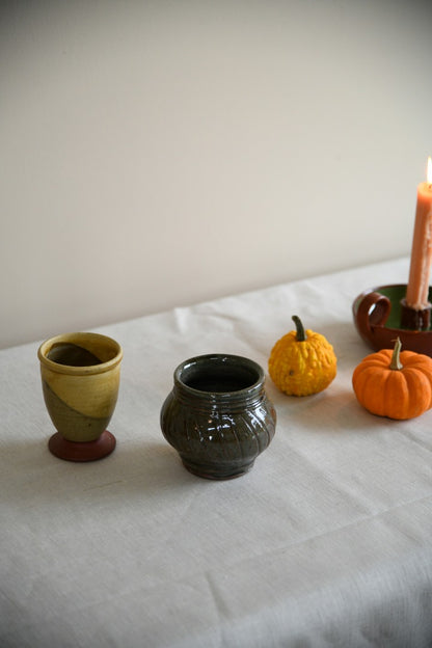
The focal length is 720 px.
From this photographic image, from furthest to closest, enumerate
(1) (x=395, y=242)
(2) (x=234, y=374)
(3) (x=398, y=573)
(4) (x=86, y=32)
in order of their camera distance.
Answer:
(1) (x=395, y=242) > (4) (x=86, y=32) > (2) (x=234, y=374) > (3) (x=398, y=573)

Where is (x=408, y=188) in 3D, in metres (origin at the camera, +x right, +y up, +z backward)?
(0.40, 0.28, -1.47)

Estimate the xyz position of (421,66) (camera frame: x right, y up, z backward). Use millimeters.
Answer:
(394, 493, -1375)

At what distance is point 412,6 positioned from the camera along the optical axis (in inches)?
51.6

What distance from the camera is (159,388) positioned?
911 mm

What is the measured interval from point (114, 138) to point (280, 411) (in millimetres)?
529

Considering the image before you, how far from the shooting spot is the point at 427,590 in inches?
24.7

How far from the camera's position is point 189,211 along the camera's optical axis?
1.24m

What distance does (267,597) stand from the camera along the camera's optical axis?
0.58 m

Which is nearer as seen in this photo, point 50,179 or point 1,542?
point 1,542

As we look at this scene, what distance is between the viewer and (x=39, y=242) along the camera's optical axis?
1.13 m

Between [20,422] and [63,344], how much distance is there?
133 millimetres

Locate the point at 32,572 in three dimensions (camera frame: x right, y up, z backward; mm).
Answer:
(-155, -210, -606)

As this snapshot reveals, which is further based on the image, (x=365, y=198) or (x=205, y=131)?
(x=365, y=198)

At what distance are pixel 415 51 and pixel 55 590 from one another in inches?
46.4

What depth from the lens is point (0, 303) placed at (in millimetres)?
1139

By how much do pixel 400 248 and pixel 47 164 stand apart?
2.59 feet

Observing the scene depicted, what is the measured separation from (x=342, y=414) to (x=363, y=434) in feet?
0.16

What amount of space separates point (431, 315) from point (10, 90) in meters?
0.69

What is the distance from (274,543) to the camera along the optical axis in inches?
25.1

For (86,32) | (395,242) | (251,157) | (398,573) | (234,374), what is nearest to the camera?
(398,573)

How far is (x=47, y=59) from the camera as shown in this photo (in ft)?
3.37

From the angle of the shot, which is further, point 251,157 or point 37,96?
point 251,157
